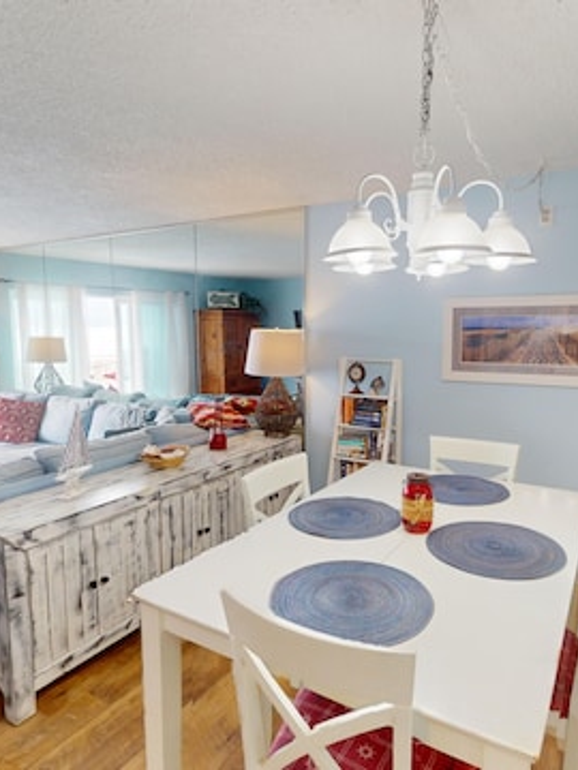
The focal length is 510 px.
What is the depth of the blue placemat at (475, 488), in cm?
206.1
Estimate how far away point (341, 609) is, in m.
1.217
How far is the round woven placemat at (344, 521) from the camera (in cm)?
174.6
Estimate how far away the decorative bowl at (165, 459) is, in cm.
257.0
